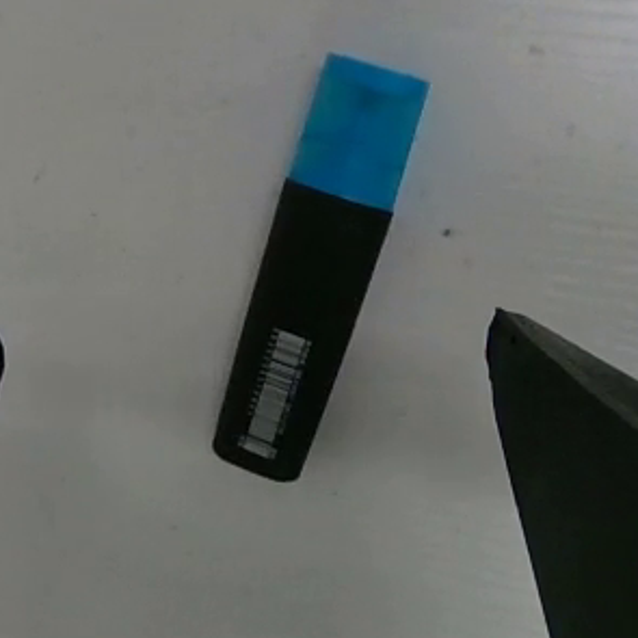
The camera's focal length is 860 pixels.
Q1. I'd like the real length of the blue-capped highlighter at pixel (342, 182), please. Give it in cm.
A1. About 10.2 cm

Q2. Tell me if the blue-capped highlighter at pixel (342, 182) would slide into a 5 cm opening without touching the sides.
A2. Yes

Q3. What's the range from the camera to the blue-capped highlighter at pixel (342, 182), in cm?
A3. About 20.0 cm

